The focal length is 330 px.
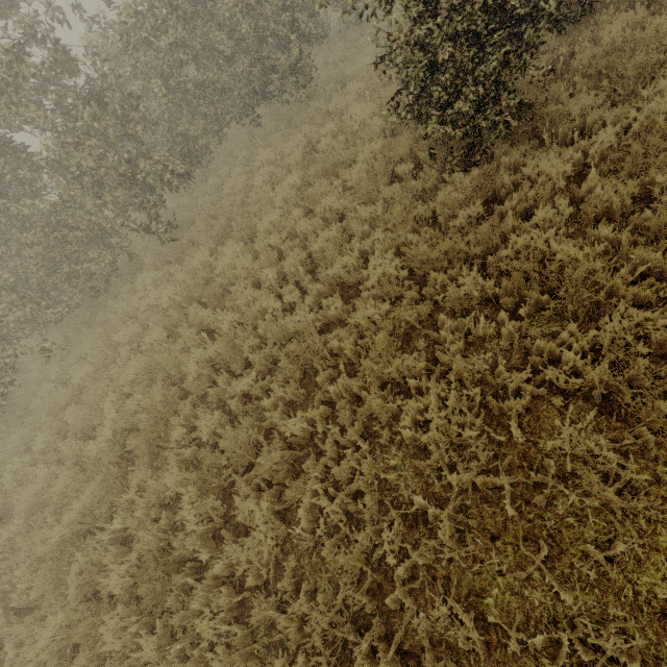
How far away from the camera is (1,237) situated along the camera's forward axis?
7914 mm

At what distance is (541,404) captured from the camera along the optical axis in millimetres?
3732

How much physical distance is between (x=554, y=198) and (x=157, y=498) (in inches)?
294

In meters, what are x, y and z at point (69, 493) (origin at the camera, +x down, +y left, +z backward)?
(2.82, 4.66, -5.88)

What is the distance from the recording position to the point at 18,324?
352 inches

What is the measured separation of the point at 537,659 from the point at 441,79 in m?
6.95

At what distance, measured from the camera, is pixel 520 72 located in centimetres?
491

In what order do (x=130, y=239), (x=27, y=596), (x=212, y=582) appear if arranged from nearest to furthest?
(x=212, y=582), (x=27, y=596), (x=130, y=239)

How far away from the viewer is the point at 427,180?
6.30 meters

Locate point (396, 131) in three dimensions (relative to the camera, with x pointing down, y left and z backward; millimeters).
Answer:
(-4946, -1546, -8180)

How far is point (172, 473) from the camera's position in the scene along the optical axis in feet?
17.5

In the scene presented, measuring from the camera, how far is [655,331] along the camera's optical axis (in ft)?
10.9

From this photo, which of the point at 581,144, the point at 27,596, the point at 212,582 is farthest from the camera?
the point at 27,596

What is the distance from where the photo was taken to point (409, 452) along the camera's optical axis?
412 cm

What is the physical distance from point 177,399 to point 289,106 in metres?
11.3

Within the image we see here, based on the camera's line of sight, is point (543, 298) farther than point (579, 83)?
No

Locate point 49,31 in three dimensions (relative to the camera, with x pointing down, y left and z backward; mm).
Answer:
(-7064, 6650, -7809)

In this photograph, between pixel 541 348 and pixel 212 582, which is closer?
pixel 541 348

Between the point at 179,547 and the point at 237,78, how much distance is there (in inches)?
462

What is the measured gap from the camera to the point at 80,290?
10398mm

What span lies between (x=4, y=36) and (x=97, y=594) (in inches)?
403

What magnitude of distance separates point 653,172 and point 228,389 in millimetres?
6841

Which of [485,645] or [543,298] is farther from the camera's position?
[543,298]
